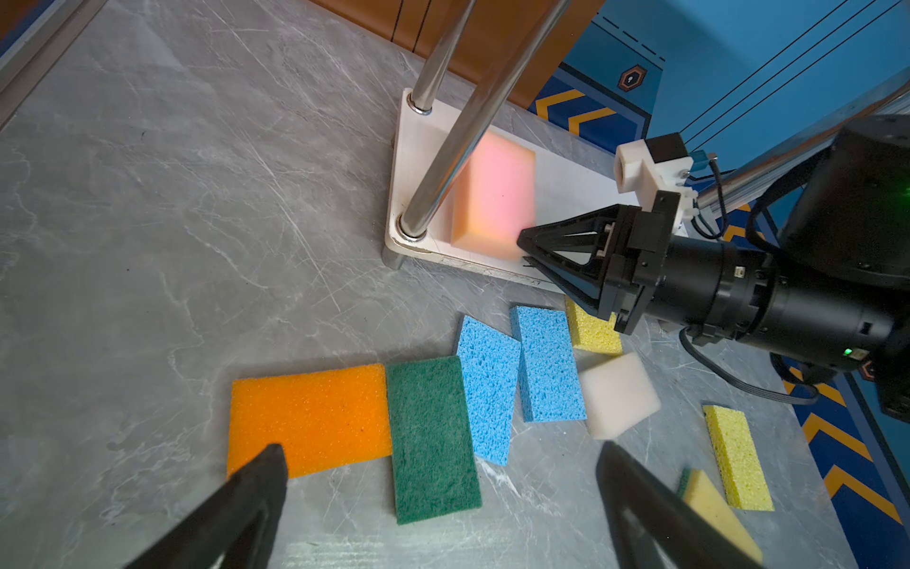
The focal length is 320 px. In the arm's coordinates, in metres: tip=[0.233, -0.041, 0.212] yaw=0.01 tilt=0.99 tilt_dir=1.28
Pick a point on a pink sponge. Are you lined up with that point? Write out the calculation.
Pink sponge: at (496, 197)
Going straight down, the gripper lands at: (340, 455)
Offset right in the picture ≈ 0.090 m
Offset up in the picture ≈ 0.184 m
Picture right, in the arm's axes = (cos(yaw), sin(yaw)) = (cos(0.01), sin(0.01)) = (1.000, 0.010)
Picture up, in the arm's axes = (-sin(yaw), cos(yaw)) = (-0.010, 1.000)
Move = offset right × picture right + offset up × picture up = 0.090 × (1.000, 0.010) + 0.184 × (-0.010, 1.000) = (0.088, 0.185) m
New position = tip + move = (0.233, -0.041) + (0.088, 0.185) = (0.321, 0.144) m
Length of the move = √(0.088² + 0.185²) = 0.205 m
Lined up (within 0.02 m)? 0.205 ≥ 0.02, so no
